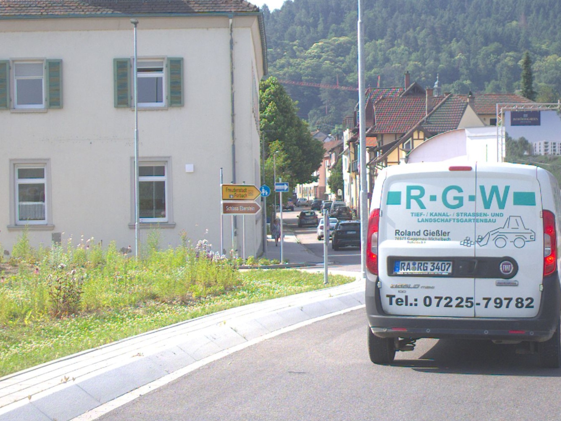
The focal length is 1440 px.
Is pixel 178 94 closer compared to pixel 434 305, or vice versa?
pixel 434 305

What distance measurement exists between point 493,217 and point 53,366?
3890mm

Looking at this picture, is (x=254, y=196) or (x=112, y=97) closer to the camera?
(x=254, y=196)

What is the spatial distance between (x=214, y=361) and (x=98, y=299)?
5966 mm

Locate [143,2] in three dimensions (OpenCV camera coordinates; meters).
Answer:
(-4.82, -7.23, 50.45)

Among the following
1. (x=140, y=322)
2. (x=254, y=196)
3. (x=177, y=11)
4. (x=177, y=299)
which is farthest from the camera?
(x=177, y=11)

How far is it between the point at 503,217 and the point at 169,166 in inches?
1528

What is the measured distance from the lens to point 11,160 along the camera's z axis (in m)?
50.4

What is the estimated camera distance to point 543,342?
12.1 meters

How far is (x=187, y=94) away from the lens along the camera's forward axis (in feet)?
165

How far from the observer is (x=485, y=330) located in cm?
1212

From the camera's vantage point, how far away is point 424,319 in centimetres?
1236

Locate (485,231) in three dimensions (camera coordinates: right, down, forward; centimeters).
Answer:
(175, 18, 1222)

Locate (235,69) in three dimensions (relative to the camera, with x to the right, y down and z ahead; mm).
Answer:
(-1562, -4875, 50272)

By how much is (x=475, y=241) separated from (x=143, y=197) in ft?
127

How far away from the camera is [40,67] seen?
5051 cm

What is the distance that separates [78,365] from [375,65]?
47.1 feet

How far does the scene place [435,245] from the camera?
1231cm

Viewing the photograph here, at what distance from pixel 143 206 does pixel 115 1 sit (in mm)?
7181

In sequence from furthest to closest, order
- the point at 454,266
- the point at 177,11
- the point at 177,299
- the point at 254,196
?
the point at 177,11 → the point at 254,196 → the point at 177,299 → the point at 454,266

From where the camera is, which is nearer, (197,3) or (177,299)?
(177,299)

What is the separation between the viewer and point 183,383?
465 inches

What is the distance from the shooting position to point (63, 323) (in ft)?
56.1
